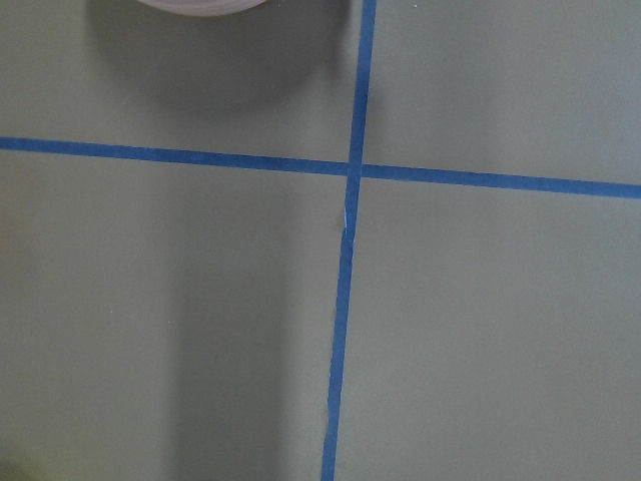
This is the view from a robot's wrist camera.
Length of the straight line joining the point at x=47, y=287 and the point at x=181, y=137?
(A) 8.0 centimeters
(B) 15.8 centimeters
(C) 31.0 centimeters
B
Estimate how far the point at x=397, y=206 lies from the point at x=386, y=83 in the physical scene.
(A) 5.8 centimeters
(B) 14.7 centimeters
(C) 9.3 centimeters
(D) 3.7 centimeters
C
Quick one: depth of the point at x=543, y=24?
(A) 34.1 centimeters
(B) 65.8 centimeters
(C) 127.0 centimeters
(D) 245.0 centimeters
A
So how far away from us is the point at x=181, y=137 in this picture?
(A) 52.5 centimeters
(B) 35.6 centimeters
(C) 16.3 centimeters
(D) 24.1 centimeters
B
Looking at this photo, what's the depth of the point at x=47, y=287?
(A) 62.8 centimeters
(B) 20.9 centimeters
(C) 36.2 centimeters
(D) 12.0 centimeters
C
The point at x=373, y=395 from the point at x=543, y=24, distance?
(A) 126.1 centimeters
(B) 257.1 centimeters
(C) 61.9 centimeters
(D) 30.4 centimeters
D
